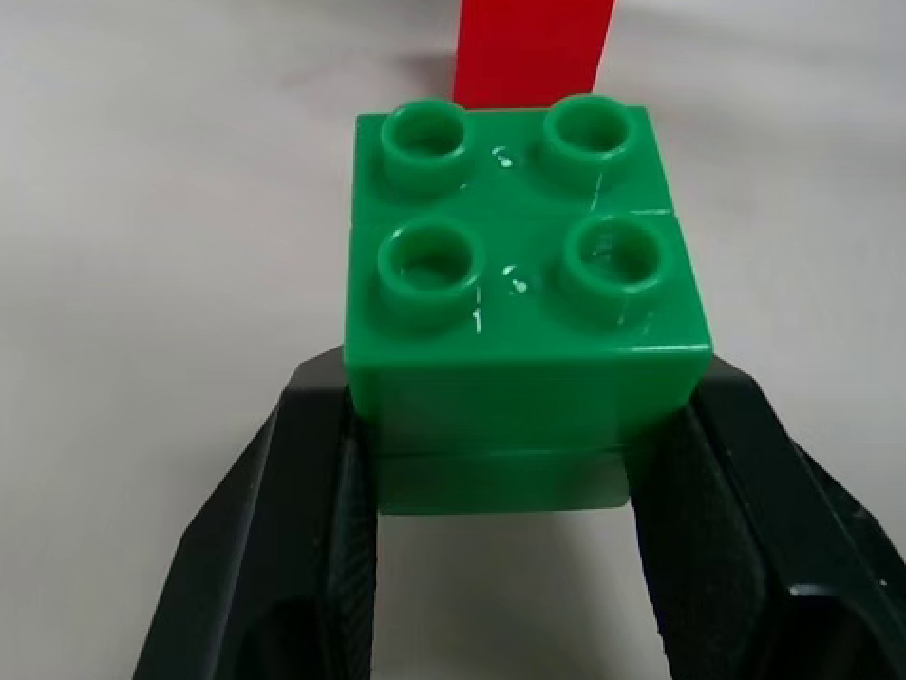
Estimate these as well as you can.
Question: What would you say the width of the green cube is? Reply in plain English.
Answer: Around 3.3 centimetres, I'd say.

Question: what length is the green cube
Reply in plain English.
Answer: About 4.7 centimetres, I think.

Question: Say the depth of the green cube. Reply in plain English.
Answer: Looks like 7.1 centimetres.

